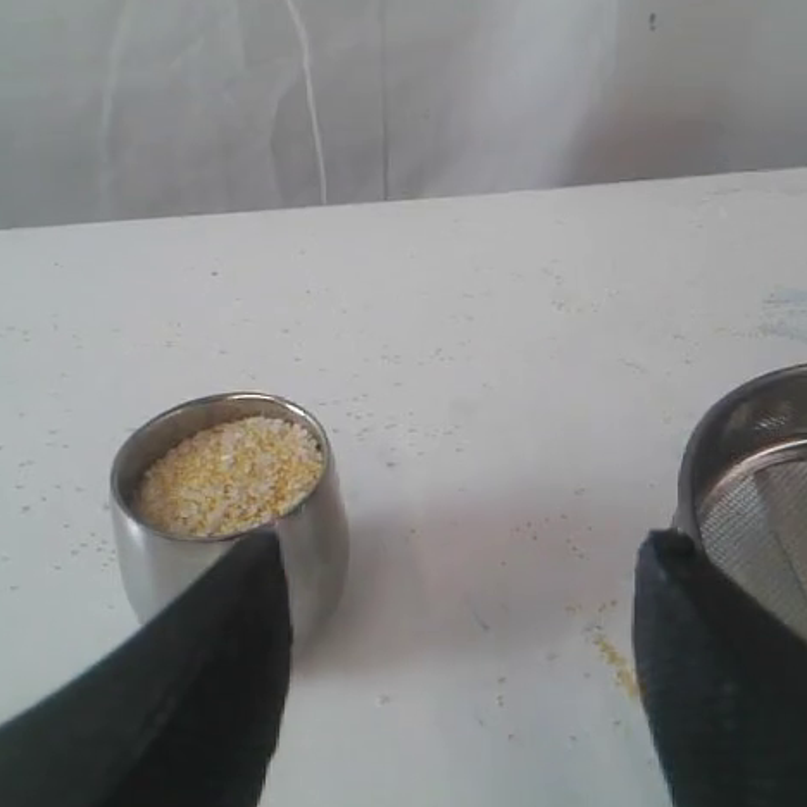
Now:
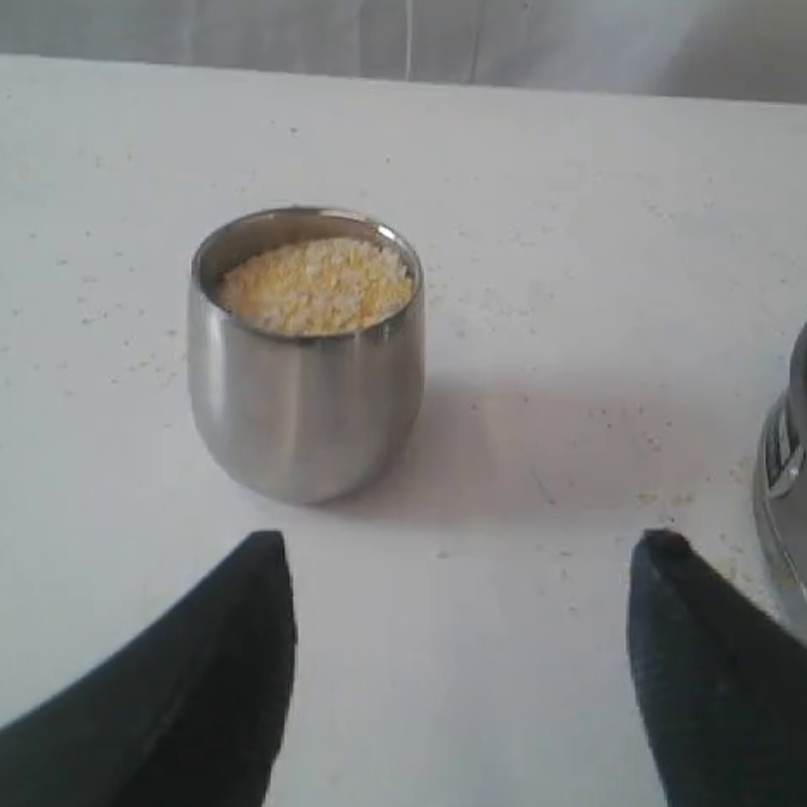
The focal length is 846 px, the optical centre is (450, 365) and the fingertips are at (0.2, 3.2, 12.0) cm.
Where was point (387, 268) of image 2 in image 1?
[297, 445]
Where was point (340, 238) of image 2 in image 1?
[253, 418]
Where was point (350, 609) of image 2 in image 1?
[302, 770]
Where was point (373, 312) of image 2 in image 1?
[286, 496]
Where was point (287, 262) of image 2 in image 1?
[203, 452]
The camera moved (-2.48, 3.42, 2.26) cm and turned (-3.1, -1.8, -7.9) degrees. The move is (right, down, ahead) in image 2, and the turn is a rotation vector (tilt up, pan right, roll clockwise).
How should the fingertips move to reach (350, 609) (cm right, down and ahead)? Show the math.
Match in image 1: (302, 770)
Lens distortion: small
Without the rotation = (302, 770) rotated by (3.1, 1.8, 7.9) degrees = (283, 692)
Disparity in y = 692 - 609 = 83 px
Pixels from centre = 692 - 365 = 327 px
Depth = (focal length × move down - pixels from centre × move ahead) / disparity = (846 × 3.42 - 327 × 2.26) / 83 = (2893.32 - 739.02) / 83 = 2154.3 / 83 = 26.0 cm
Right of the camera = (x - centre x) × depth / focal length = (350 - 450) × 26.0 / 846 = -3.1 cm
Down from the camera = (y - centre y) × depth / focal length = (609 - 365) × 26.0 / 846 = 7.5 cm
From the fingertips = (right, down, depth) - fingertips = (-3.1, 7.5, 26.0) - (0.2, 3.2, 12.0) = (-3.3, 4.3, 14.0) cm
Between the fingers? no
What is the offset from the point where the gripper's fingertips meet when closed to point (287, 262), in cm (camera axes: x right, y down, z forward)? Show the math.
Match in image 1: (203, 452)
Lens distortion: small
Without the rotation = (203, 452) rotated by (3.1, 1.8, 7.9) degrees = (226, 373)
Disparity in y = 373 - 262 = 111 px
Pixels from centre = 373 - 365 = 8 px
Depth = (focal length × move down - pixels from centre × move ahead) / disparity = (846 × 3.42 - 8 × 2.26) / 111 = (2893.32 - 18.08) / 111 = 2875.24 / 111 = 25.9 cm
Right of the camera = (x - centre x) × depth / focal length = (287 - 450) × 25.9 / 846 = -5.0 cm
Down from the camera = (y - centre y) × depth / focal length = (262 - 365) × 25.9 / 846 = -3.2 cm
From the fingertips = (right, down, depth) - fingertips = (-5.0, -3.2, 25.9) - (0.2, 3.2, 12.0) = (-5.2, -6.4, 13.9) cm
Between the fingers? no
